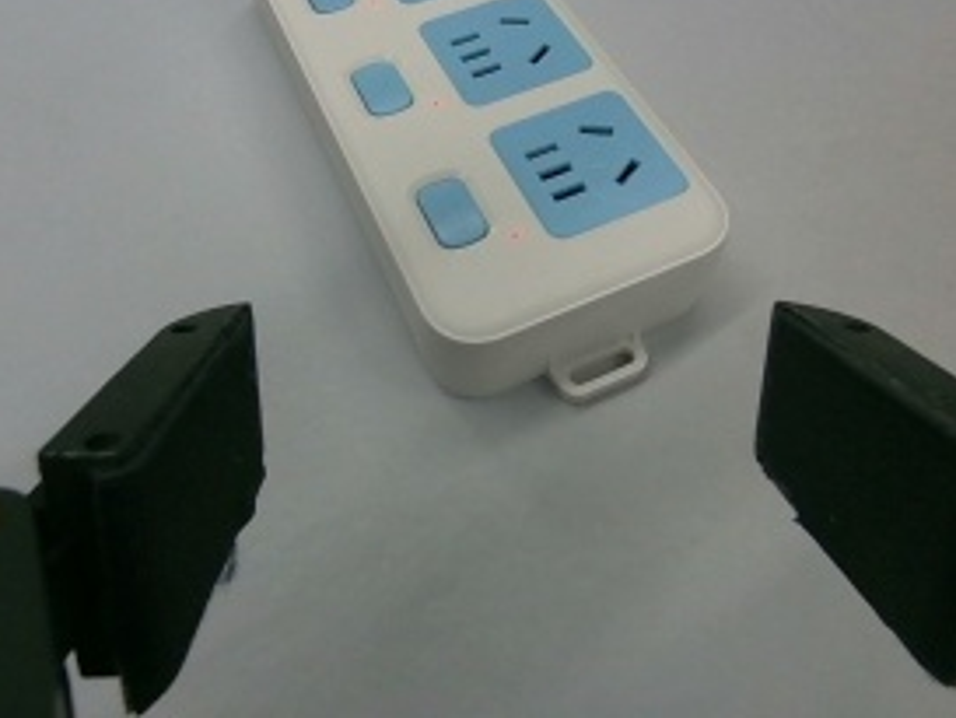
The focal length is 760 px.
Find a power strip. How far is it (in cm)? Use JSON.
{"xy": [541, 208], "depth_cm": 16.3}
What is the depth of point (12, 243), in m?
0.200
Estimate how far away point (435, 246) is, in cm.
16.0
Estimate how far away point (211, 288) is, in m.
0.190
